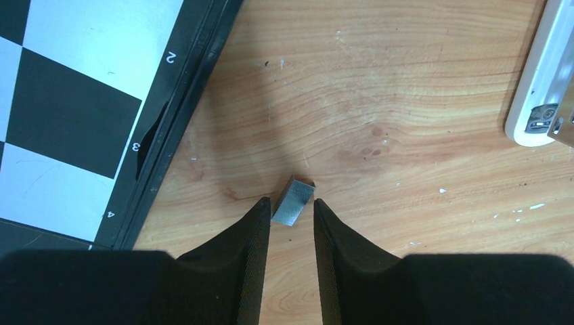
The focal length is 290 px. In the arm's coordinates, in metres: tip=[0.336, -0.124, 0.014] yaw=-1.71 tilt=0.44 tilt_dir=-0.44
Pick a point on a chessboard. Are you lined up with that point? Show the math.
Chessboard: at (96, 55)
Spot straight below the gripper: (290, 201)
Error right in the image ≈ -0.066 m
Error up in the image ≈ 0.072 m
Image right, in the arm's axes = (cos(yaw), sin(yaw)) = (cos(-1.71), sin(-1.71)) = (-0.139, -0.990)
Image up, in the arm's axes = (-sin(yaw), cos(yaw)) = (0.990, -0.139)
Move = error right * image right + error up * image up = -0.066 * (-0.139, -0.990) + 0.072 * (0.990, -0.139) = (0.080, 0.055) m
New position = tip + move = (0.336, -0.124) + (0.080, 0.055) = (0.416, -0.069) m
Distance to move = sqrt(0.080^2 + 0.055^2) = 0.097 m
Lined up (within 0.02 m)? 0.097 >= 0.02, so no
